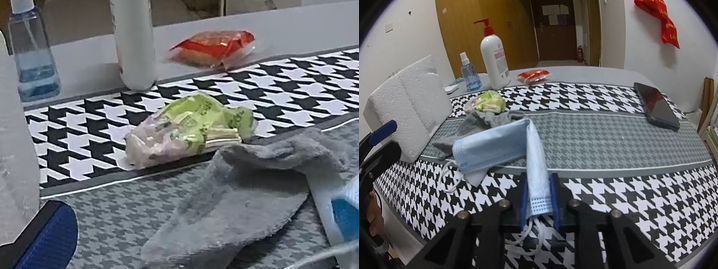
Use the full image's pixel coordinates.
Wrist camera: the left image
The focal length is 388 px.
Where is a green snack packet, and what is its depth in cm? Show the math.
Location: (193, 130)
Endpoints: (125, 143), (251, 109)
Span in pixels = √((251 - 125)² + (143 - 109)²) = 131 px
Physical span ≈ 9.6 cm
Depth = focal length · physical span / span in pixels = 388 · 9.6 / 131 = 28.4 cm
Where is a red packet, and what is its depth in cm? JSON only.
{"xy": [214, 48], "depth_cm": 40.0}
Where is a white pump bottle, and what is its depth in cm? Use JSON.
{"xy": [129, 4], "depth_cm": 32.3}
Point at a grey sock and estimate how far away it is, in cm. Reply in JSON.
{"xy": [234, 212], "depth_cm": 22.5}
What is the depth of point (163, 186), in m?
0.25
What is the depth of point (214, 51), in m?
0.40
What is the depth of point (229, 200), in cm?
23.7
